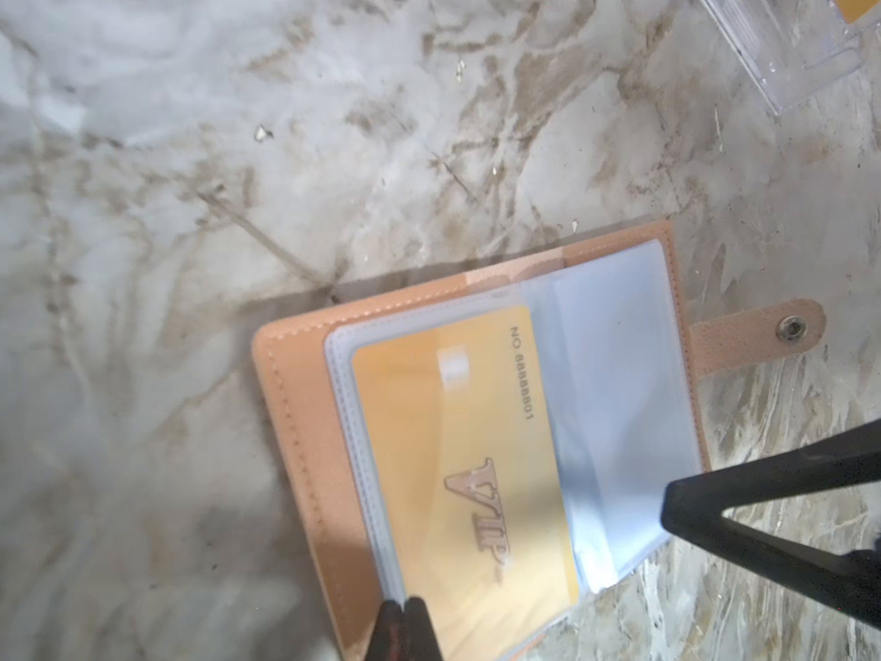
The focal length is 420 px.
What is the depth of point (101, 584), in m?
0.080
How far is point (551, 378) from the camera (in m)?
0.125
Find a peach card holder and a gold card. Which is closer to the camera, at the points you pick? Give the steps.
Peach card holder: at (573, 284), depth ~ 13.1 cm
Gold card: at (453, 402), depth ~ 10.6 cm
Depths: 10.6 < 13.1
Closer: gold card
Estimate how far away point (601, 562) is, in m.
0.134
